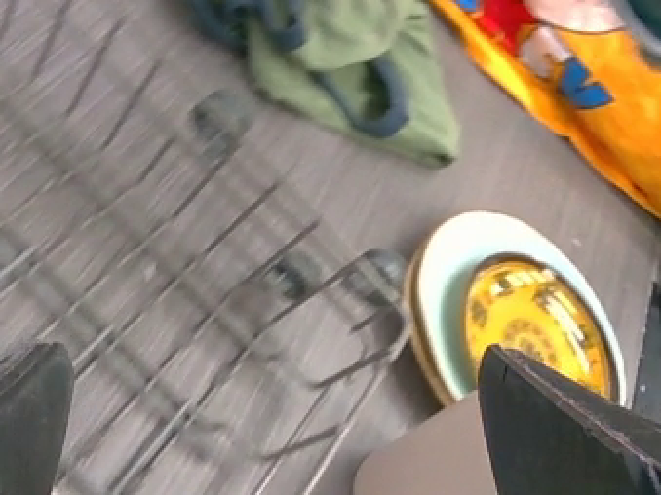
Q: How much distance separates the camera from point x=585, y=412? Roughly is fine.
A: Its depth is about 11 centimeters.
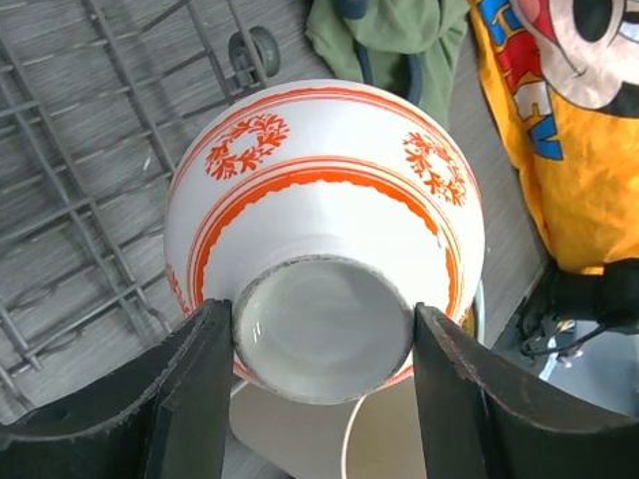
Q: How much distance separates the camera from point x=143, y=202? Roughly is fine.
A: Its depth is about 34 centimeters.
